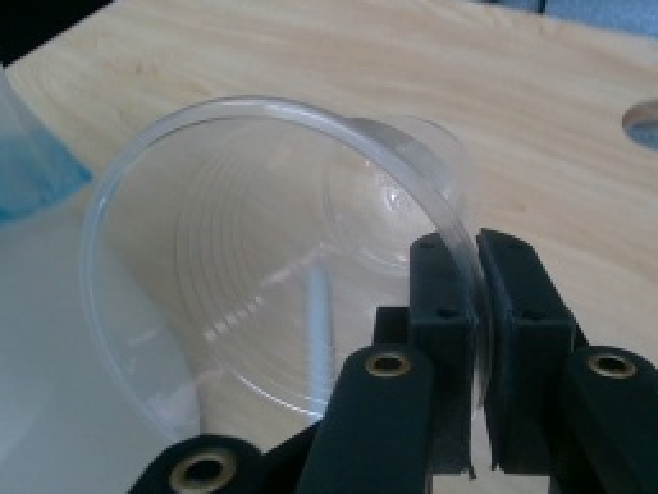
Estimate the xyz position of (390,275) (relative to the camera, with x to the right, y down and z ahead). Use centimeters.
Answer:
(2.0, 0.9, 17.5)

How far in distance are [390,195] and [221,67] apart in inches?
14.04

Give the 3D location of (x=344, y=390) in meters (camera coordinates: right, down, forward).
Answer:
(0.002, 0.017, 0.067)

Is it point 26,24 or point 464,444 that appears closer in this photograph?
point 464,444

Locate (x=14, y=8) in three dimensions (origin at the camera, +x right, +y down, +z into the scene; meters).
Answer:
(-0.646, -0.497, 1.268)

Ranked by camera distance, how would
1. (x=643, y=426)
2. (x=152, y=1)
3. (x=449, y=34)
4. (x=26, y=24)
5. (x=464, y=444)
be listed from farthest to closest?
1. (x=26, y=24)
2. (x=152, y=1)
3. (x=449, y=34)
4. (x=464, y=444)
5. (x=643, y=426)

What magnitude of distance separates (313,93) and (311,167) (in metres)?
0.275

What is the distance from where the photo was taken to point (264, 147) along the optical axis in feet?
0.541

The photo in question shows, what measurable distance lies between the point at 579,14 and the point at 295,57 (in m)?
1.286

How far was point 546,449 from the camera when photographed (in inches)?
3.06

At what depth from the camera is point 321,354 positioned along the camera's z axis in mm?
177

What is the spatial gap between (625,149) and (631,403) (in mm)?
301

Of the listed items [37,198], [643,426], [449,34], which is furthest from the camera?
[449,34]

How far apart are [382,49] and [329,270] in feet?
1.032

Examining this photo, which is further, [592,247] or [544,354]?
[592,247]

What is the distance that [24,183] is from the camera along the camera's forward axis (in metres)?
0.171

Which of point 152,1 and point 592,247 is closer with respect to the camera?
point 592,247

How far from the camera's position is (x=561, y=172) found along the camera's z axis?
315 mm

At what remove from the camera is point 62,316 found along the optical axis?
0.190m

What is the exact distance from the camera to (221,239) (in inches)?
6.86

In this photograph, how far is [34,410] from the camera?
17.9 centimetres

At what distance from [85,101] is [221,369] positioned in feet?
1.304

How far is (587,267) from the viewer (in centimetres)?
27.1
